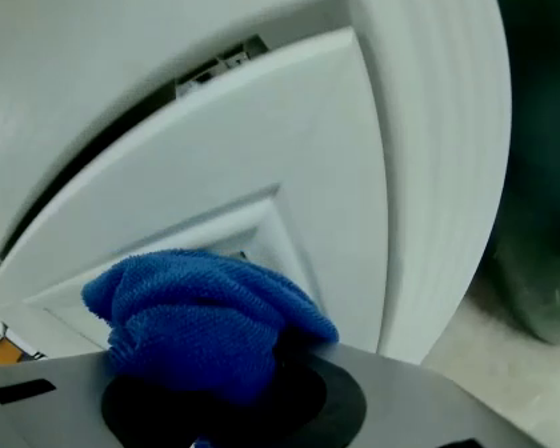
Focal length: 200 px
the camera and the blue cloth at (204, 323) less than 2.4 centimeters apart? no
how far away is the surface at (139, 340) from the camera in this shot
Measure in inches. 2.0 inches from the camera.
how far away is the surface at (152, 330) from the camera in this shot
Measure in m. That's 0.053 meters.
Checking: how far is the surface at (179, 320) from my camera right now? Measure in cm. The surface at (179, 320) sits about 5.7 centimeters away.
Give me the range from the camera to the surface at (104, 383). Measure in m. It's 0.037 meters away.
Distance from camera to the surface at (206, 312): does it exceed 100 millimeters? no
